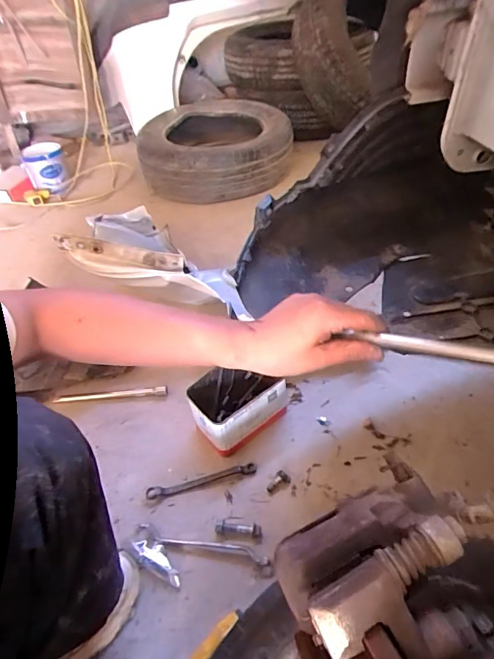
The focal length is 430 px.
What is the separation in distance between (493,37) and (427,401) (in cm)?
60.1

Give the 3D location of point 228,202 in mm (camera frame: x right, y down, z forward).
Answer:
(-67, -457, 1548)

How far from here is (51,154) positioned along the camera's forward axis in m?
1.63

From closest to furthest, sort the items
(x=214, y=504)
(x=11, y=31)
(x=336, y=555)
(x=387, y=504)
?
(x=336, y=555) → (x=387, y=504) → (x=214, y=504) → (x=11, y=31)

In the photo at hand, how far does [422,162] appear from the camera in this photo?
76.8cm

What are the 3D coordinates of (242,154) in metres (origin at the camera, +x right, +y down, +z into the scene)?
(-0.014, -0.586, 1.444)

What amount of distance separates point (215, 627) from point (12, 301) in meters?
0.51

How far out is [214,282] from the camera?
1.01 metres

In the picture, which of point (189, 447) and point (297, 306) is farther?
point (189, 447)

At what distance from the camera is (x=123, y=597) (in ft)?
2.00

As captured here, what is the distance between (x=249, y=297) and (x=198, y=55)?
196.3cm

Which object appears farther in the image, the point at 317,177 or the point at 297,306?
the point at 317,177

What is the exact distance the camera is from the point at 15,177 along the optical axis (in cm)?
178.6

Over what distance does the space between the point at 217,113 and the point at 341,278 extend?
1370 mm

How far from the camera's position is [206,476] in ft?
2.54

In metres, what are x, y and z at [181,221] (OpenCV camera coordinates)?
(-0.229, -0.379, 1.512)

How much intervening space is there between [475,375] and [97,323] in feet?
2.48

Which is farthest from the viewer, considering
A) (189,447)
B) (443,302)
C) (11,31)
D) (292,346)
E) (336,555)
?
(11,31)

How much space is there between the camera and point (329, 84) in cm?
161.9

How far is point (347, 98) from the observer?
5.413 feet

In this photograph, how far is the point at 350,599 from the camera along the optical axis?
0.23 m

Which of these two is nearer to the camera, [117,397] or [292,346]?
[292,346]

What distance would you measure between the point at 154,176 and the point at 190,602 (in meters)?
1.36
